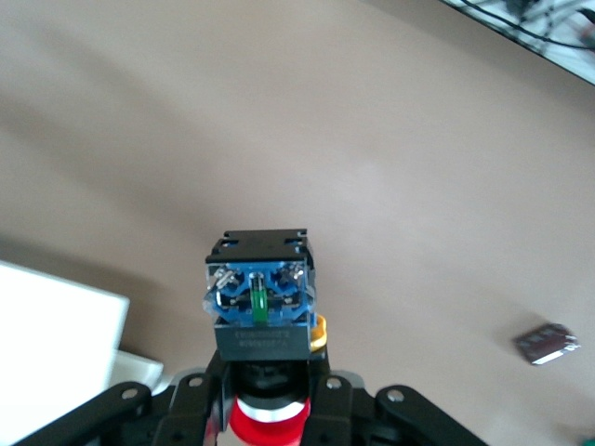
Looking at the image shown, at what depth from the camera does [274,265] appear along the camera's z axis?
0.362 ft

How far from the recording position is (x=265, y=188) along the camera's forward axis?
17.13 inches

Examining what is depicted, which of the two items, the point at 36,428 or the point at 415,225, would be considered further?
the point at 415,225

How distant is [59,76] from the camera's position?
44.8 cm

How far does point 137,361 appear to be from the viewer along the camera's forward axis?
0.439 meters

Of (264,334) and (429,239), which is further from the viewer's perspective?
(429,239)

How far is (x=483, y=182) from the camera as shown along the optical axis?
0.420 metres

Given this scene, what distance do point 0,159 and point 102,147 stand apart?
13.6 centimetres

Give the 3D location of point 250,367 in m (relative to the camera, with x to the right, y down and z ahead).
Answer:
(-0.017, 0.048, 0.121)

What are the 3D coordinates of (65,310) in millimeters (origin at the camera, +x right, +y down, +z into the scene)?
(-205, 76, 312)

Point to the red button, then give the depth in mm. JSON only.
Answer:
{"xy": [270, 426], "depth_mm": 127}

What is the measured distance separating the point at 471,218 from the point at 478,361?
6.74 inches

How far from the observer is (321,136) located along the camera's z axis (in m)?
0.430

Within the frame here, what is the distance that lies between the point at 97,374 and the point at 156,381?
0.472 ft

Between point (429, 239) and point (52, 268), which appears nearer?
point (429, 239)

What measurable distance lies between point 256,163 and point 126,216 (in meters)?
0.175

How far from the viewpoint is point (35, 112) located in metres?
0.450

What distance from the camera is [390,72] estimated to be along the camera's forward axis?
424mm
